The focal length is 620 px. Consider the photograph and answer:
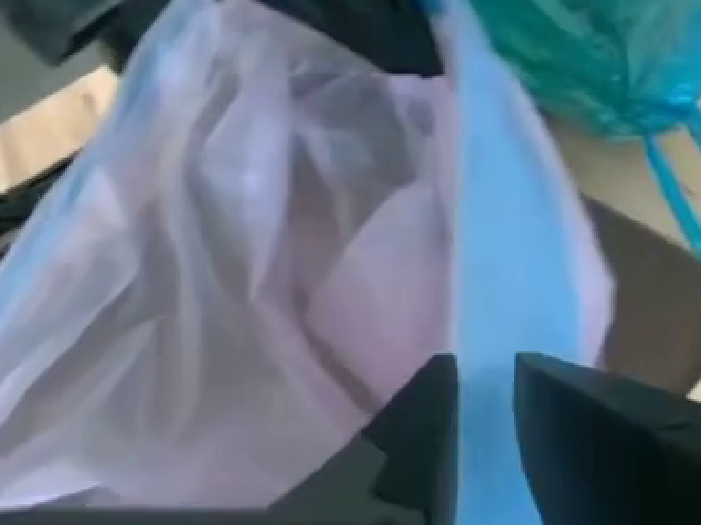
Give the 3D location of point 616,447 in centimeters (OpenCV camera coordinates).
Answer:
(3.0, 2.1, 6.7)

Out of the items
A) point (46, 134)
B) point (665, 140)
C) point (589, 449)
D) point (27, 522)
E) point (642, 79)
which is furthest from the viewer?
point (46, 134)

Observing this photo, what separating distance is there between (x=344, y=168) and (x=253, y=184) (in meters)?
0.034

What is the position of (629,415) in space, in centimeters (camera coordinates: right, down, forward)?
(3.1, 1.7, 6.5)

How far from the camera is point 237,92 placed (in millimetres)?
220

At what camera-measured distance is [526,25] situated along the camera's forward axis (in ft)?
1.274

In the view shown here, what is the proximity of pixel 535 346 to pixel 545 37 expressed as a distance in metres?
0.319

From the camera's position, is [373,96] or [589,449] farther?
[373,96]

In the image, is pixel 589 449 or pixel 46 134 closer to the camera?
pixel 589 449

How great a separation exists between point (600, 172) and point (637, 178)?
0.027 m

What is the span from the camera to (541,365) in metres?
0.094

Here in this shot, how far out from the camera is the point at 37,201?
519 millimetres

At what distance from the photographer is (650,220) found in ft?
1.382

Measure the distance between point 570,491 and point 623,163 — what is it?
1.427 ft

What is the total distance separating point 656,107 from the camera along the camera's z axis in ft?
1.131

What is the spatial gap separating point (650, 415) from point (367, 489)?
1.26 inches

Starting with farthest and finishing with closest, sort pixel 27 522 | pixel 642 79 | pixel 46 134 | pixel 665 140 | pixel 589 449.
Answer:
pixel 46 134
pixel 665 140
pixel 642 79
pixel 589 449
pixel 27 522

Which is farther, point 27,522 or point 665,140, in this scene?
point 665,140

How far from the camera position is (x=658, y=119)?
0.352m

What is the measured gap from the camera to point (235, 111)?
0.716 ft

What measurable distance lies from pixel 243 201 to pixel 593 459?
0.167 m

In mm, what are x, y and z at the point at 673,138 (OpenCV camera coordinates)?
(245, -95, 444)

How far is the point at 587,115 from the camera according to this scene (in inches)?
14.67
